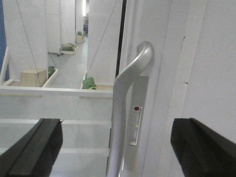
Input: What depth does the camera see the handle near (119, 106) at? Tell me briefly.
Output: 29.1 cm, roughly.
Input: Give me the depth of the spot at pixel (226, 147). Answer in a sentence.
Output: I'd estimate 8.1 cm.
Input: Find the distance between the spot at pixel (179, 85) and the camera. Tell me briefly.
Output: Somewhere near 35.0 cm.
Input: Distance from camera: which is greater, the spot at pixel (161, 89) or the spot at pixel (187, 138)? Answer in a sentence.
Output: The spot at pixel (161, 89) is deeper.
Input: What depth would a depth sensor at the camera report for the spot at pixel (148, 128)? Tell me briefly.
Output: Somewhere near 37.3 cm.
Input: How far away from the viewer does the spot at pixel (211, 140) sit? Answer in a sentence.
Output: The camera is 9.0 cm from the spot at pixel (211, 140).
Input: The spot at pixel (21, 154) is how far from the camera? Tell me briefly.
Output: Approximately 8.1 cm.
